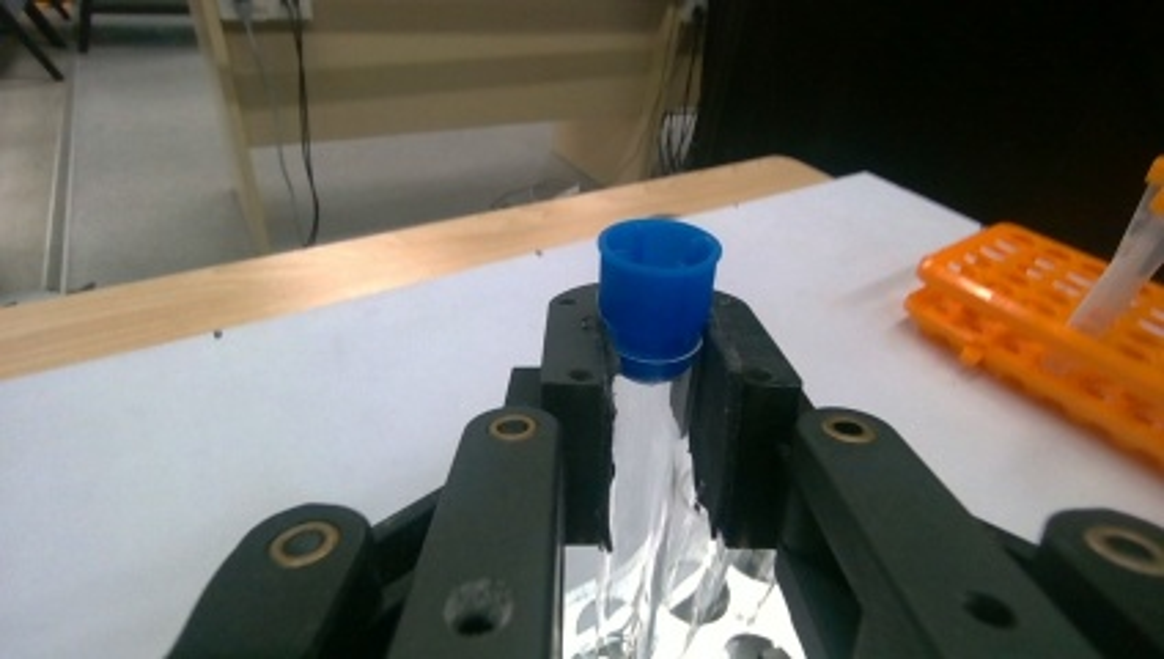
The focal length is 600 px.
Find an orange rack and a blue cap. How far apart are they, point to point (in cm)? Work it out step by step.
Orange rack: at (1008, 281), depth ≈ 35.5 cm
Blue cap: at (643, 330), depth ≈ 9.5 cm
Offset in the image plane ≈ 24.8 cm
Depth offset = 35.5 - 9.5 = 26.0 cm
Straight-line distance = √(offset in the image plane² + depth offset²) = √(24.8² + 26.0²) = 35.9 cm
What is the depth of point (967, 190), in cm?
108.7
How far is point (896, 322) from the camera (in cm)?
39.4
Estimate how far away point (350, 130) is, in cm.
145.2
